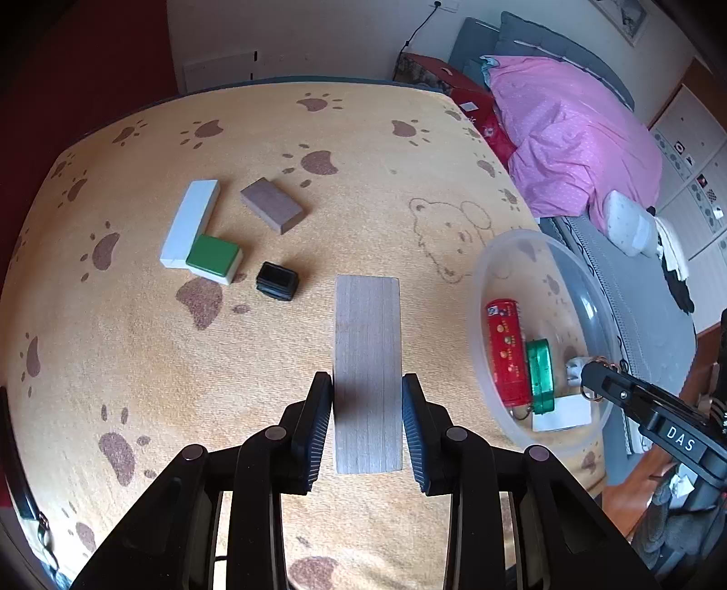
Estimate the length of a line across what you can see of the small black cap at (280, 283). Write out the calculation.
Physical size ≈ 3.1 cm
Opposite edges: (257, 275), (297, 289)
Size in pixels = √((297 - 257)² + (289 - 275)²) = 42 px
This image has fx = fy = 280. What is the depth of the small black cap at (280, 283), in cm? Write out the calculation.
Depth = focal length · physical size / size in pixels = 280 · 3.1 / 42 = 20.7 cm
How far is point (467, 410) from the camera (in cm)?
20.5
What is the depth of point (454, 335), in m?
0.226
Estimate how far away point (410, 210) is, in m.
0.265
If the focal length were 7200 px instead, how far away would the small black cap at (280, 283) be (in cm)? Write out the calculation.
Depth = focal length · physical size / size in pixels = 7200 · 3.1 / 42 = 531.4 cm
